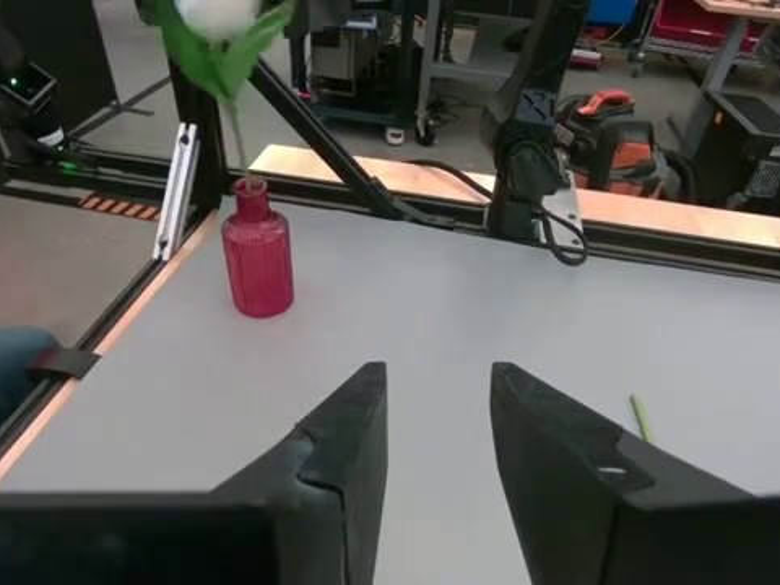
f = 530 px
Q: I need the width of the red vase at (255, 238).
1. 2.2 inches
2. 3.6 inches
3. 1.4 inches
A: 1. 2.2 inches
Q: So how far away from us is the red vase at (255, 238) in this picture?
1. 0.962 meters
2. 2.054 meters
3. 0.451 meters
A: 3. 0.451 meters
